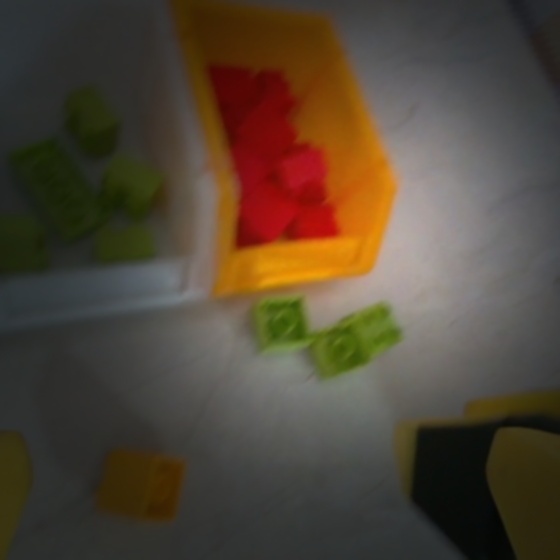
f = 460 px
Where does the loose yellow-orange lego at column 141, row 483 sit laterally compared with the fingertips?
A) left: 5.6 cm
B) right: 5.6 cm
A) left: 5.6 cm
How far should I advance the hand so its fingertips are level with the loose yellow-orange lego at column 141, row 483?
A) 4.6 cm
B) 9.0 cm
B) 9.0 cm
